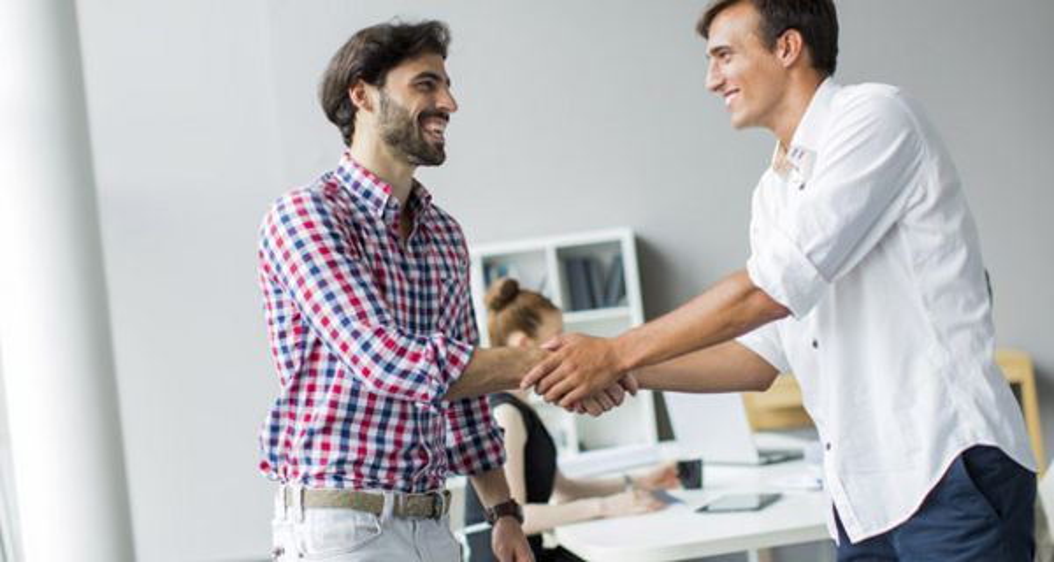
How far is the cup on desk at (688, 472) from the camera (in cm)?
376.0
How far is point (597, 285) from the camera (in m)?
5.766
